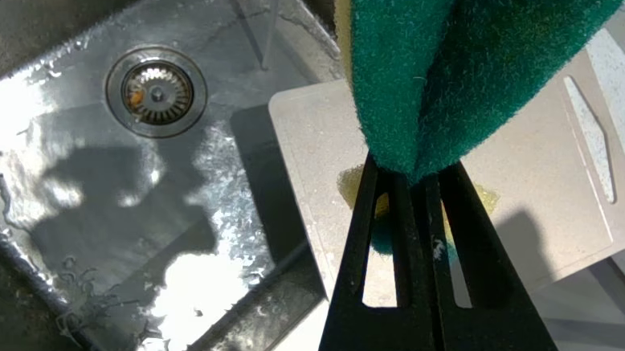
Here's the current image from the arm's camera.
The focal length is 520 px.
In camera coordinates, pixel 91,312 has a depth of 588 millimetres.
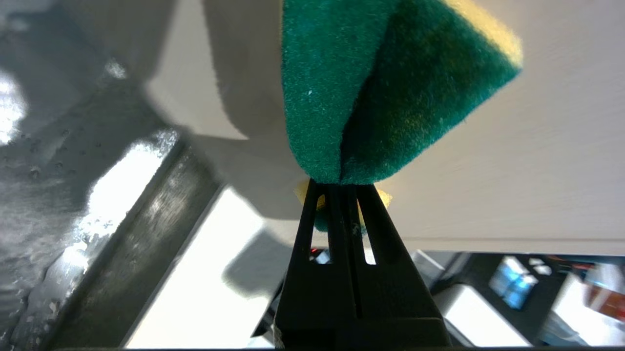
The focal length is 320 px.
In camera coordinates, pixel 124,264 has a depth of 406 millimetres.
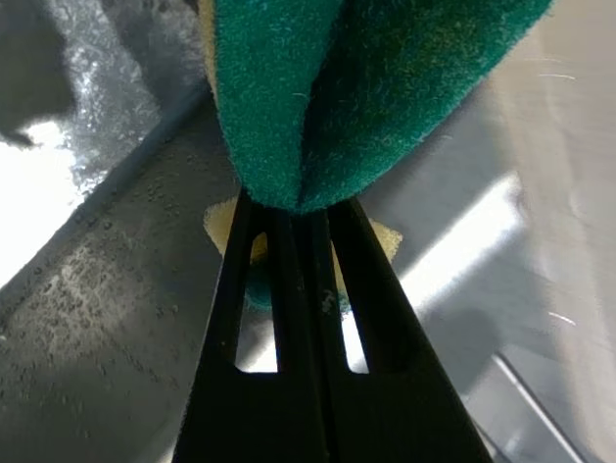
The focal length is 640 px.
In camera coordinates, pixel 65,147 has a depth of 365 millimetres.
